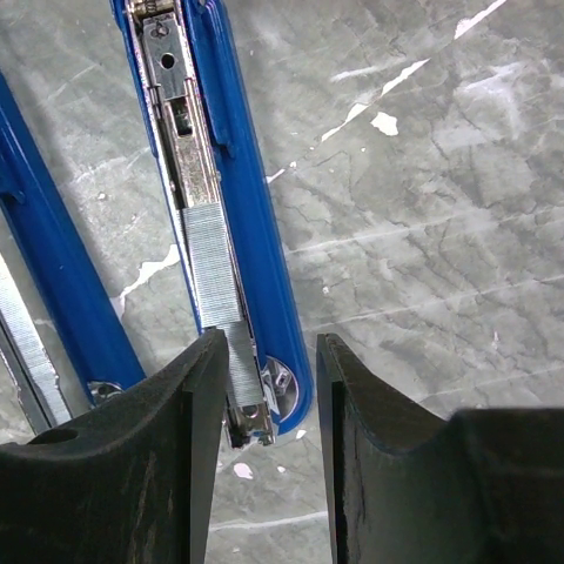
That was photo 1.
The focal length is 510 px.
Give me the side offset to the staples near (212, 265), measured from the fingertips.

Left by 1.8 centimeters

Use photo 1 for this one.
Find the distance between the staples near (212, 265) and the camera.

15.5 centimeters

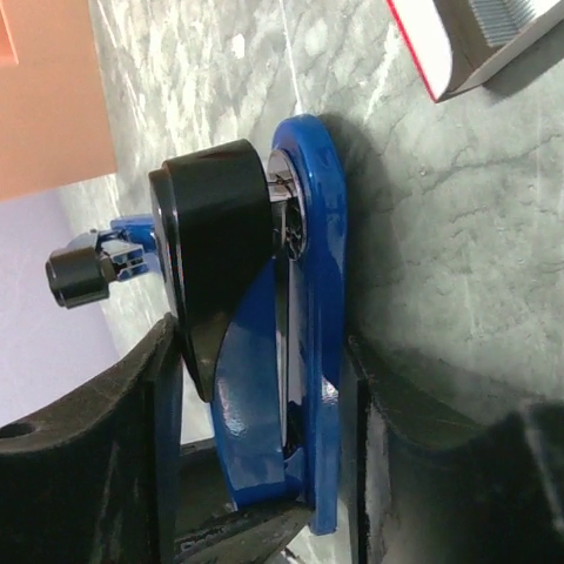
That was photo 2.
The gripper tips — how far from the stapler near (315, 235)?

4.3 centimeters

